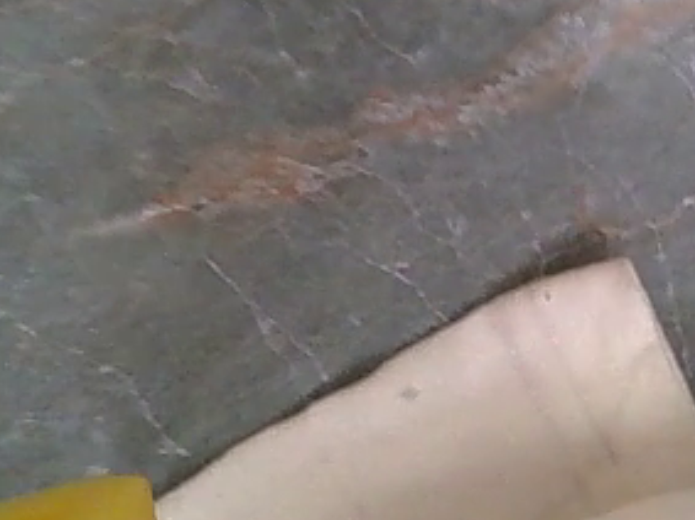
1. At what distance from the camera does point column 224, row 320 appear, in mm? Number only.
145
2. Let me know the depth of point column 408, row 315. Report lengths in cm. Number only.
14.6
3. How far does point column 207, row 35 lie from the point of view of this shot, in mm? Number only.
128
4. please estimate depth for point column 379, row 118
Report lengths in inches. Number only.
5.2
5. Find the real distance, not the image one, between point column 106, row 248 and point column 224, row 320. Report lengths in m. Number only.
0.020
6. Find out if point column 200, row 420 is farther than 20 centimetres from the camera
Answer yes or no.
no
